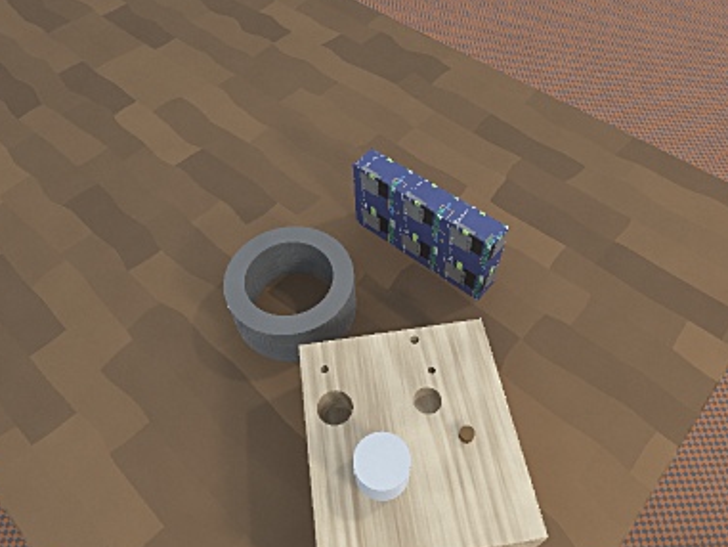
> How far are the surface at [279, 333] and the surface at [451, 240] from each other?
about 6.5 inches
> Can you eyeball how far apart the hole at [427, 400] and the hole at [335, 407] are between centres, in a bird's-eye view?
about 2.6 inches
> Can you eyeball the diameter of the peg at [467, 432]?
about 0.4 inches
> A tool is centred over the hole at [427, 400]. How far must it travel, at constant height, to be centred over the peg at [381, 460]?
about 2.3 inches
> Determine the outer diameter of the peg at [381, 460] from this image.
about 1.4 inches
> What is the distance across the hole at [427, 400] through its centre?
about 0.8 inches
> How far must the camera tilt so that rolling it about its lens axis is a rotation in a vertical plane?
about 56 deg
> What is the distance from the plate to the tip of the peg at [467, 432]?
about 0.3 inches
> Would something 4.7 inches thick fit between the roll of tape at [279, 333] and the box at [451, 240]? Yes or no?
no
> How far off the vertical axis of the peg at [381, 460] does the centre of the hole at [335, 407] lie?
about 2.2 inches
